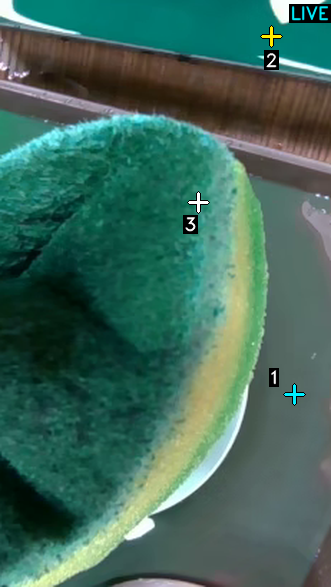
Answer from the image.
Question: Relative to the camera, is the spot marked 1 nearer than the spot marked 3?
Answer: no

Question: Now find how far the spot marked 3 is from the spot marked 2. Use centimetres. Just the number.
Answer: 17.3

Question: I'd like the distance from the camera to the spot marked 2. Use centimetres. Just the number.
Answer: 20.5

